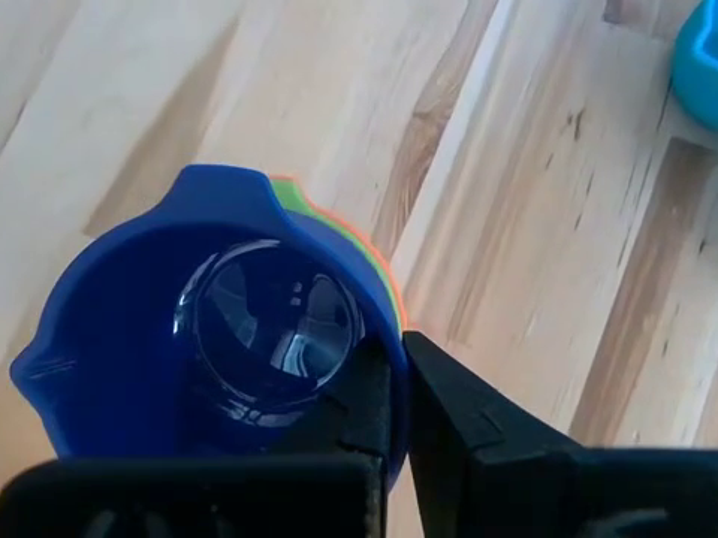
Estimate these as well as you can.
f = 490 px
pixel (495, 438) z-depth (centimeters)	6.1
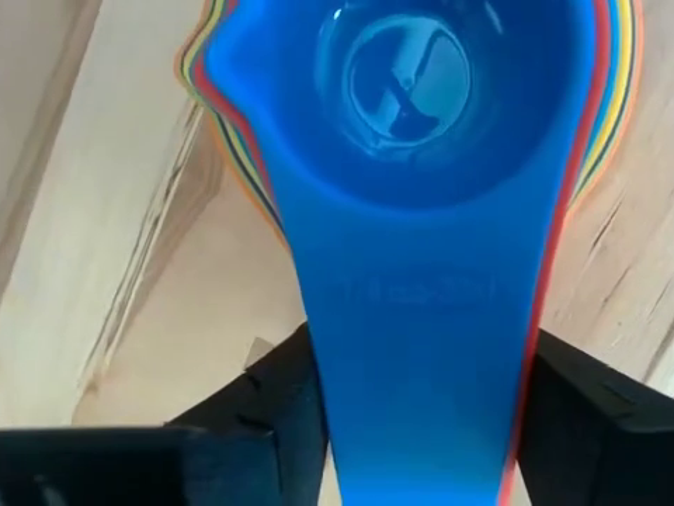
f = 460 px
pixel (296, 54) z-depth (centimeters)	7.6
